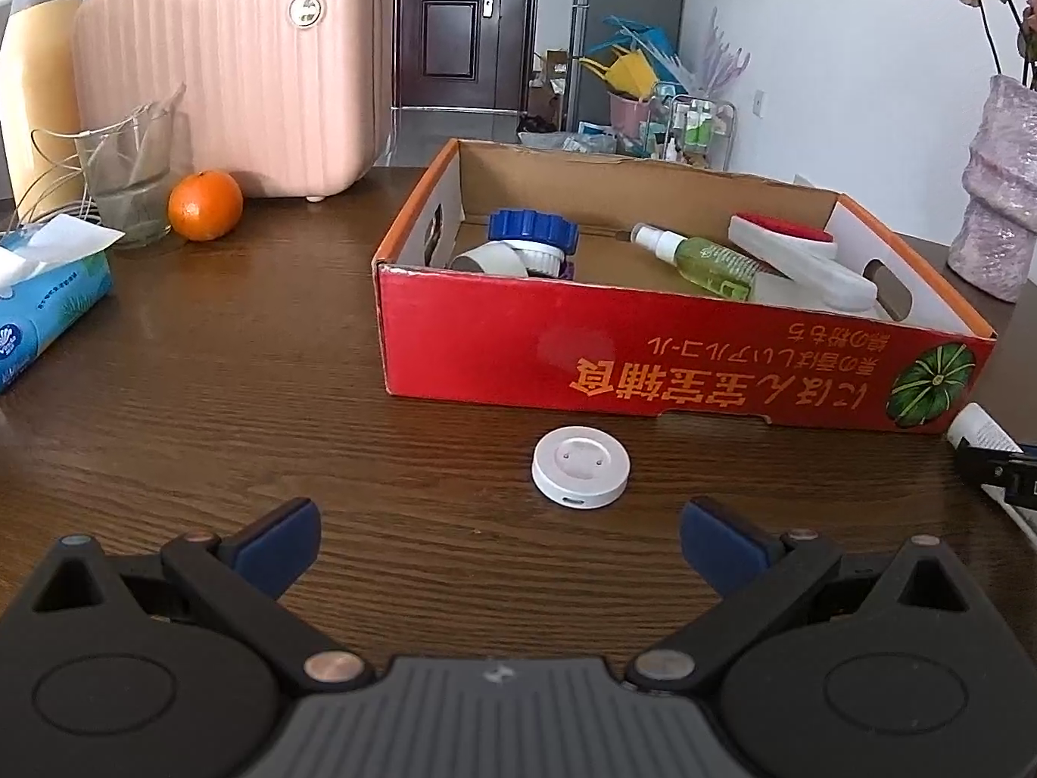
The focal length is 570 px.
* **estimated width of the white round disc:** 4.1 cm
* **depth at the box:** 25.1 cm
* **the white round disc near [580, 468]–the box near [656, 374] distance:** 5.8 cm
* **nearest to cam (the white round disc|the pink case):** The white round disc
